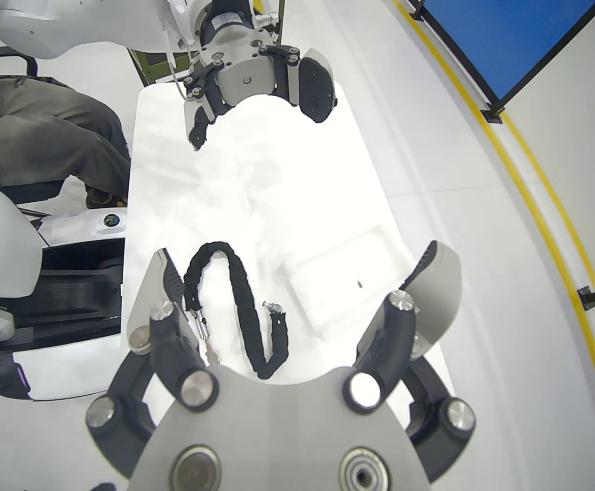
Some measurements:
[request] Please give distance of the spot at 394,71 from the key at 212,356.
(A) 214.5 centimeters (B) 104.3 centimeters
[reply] (A) 214.5 centimeters
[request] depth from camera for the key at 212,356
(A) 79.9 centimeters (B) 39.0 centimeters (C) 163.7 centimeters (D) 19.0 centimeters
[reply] (B) 39.0 centimeters
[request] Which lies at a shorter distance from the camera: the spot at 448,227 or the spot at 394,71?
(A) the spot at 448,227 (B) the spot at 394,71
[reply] (A) the spot at 448,227
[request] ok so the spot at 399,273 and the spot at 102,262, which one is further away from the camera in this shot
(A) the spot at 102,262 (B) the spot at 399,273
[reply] (A) the spot at 102,262
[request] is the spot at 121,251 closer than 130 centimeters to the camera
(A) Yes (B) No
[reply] (A) Yes
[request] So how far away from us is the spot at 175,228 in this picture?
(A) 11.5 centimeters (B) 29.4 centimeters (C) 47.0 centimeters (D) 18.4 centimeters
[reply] (C) 47.0 centimeters
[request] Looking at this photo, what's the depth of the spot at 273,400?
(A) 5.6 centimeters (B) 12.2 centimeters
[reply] (A) 5.6 centimeters
